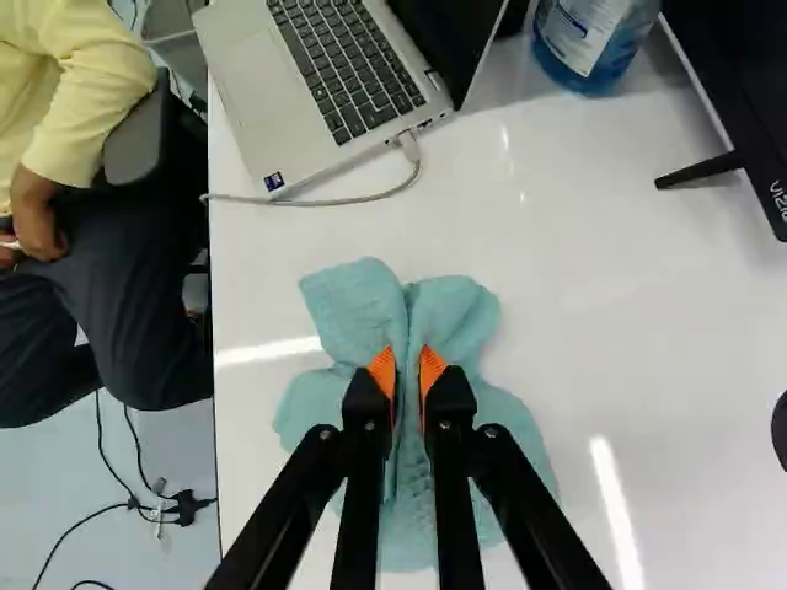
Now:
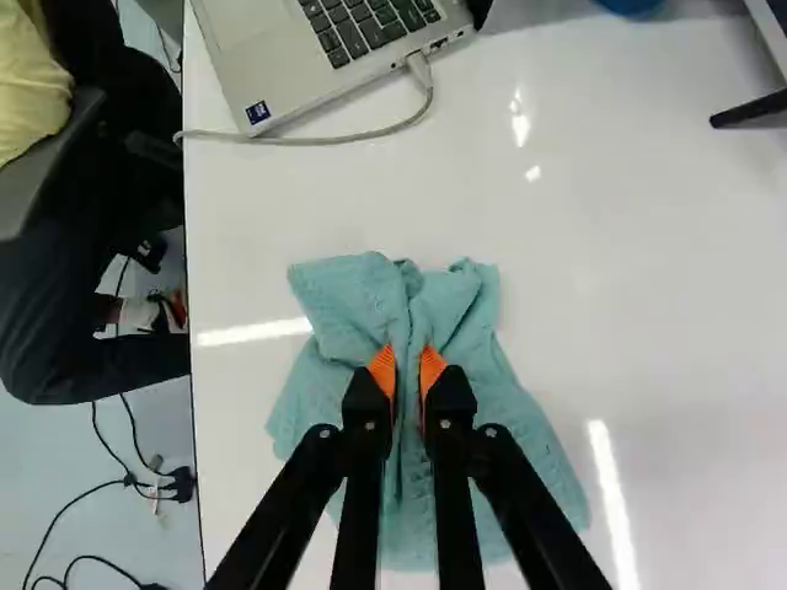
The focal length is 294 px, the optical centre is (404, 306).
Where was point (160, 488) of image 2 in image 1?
[163, 511]
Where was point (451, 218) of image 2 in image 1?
[436, 269]
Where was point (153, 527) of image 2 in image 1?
[154, 551]
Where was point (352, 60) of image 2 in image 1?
[352, 138]
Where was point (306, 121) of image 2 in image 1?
[314, 187]
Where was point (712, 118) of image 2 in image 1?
[657, 181]
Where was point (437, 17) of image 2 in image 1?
[422, 101]
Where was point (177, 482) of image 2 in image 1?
[180, 505]
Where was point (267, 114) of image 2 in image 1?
[281, 183]
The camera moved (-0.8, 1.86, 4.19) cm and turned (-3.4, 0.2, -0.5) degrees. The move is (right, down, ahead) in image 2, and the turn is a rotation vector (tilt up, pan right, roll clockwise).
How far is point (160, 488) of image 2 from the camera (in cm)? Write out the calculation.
Same point in image 1: (163, 511)
Lens distortion: small
Without the rotation = (163, 511) rotated by (3.4, -0.2, 0.5) degrees = (169, 485)
Parallax in x = 169 - 160 = 9 px, too small to triangulate
Estimated depth ≈ 99.6 cm
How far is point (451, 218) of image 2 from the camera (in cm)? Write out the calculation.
Same point in image 1: (436, 269)
Lens distortion: small
Without the rotation = (436, 269) rotated by (3.4, -0.2, 0.5) degrees = (436, 251)
Parallax in y = 251 - 218 = 33 px
Pixels from centre = 251 - 306 = -55 px
Depth = (focal length · move down - pixels from centre · move ahead) / parallax = (294 · 1.86 - (-55) · 4.19) / 33 = (546.84 - (-230.45)) / 33 = 777.29 / 33 = 23.6 cm
